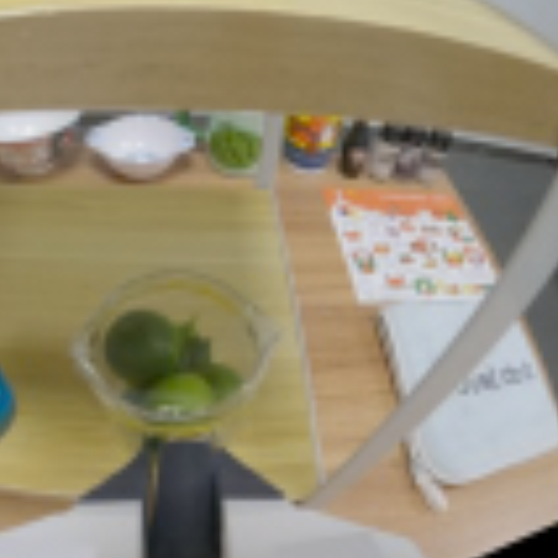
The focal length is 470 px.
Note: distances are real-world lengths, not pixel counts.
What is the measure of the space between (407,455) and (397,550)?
31.0 cm

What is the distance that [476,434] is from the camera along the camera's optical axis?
0.359 meters

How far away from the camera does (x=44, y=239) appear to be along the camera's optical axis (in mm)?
235

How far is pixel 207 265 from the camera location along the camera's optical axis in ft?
0.806

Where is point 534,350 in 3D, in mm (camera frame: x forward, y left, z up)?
(445, -288, -83)

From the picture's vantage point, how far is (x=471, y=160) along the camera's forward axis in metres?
2.288

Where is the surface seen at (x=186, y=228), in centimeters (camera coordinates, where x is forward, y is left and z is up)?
(26.2, 5.3, 2.9)

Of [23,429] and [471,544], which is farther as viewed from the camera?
[471,544]

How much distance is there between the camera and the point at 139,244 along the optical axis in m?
0.246

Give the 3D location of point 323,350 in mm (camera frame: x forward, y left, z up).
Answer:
(417, -43, -65)

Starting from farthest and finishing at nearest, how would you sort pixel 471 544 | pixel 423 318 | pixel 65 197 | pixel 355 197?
pixel 355 197
pixel 423 318
pixel 471 544
pixel 65 197

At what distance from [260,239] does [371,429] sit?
0.204 metres

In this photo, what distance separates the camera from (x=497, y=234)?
1.877 m

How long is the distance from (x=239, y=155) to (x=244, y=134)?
30mm

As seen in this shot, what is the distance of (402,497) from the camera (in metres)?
0.333

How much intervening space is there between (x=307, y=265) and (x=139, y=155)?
24.4 centimetres

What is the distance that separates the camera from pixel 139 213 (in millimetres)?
264

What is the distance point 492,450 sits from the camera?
35.0 cm

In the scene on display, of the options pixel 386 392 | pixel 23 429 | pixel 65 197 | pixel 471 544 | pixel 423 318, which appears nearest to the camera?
pixel 23 429

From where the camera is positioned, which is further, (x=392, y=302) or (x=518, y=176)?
(x=518, y=176)

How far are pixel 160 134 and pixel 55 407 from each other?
448mm

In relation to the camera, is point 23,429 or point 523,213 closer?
point 23,429

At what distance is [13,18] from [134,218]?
237mm
